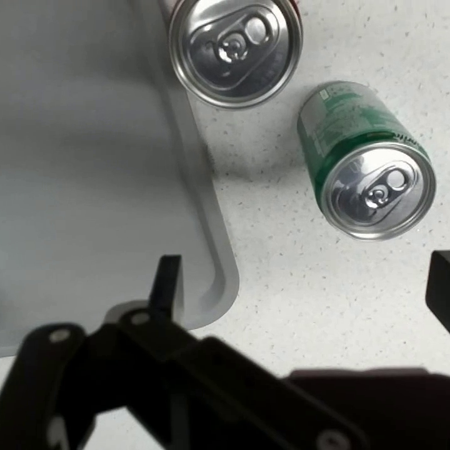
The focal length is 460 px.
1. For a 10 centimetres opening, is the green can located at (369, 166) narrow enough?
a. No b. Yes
b.
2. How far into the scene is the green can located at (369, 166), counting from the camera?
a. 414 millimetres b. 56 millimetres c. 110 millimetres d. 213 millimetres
d.
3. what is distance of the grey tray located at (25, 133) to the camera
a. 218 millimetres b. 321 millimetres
b.
